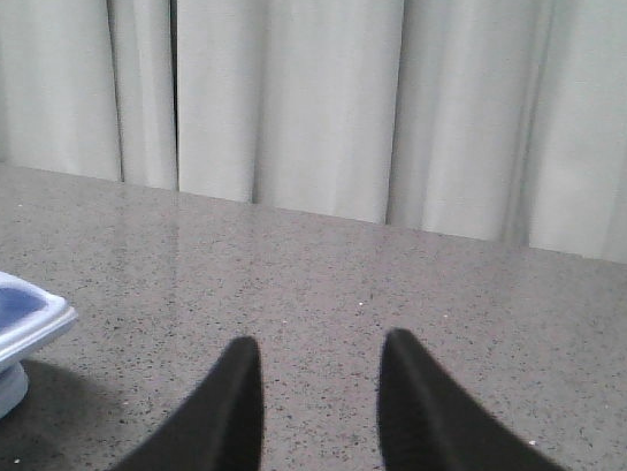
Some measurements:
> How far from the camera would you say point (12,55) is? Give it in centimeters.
Maybe 70.7 centimeters.
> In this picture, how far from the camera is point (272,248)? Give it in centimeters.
It's roughly 58.1 centimeters from the lens.
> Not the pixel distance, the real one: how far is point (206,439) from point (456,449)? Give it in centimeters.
Roughly 3.3 centimeters.
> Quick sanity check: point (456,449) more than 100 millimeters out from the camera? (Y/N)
N
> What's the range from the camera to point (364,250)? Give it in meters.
0.597 meters or so.
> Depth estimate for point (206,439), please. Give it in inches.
Estimated at 3.1 inches.
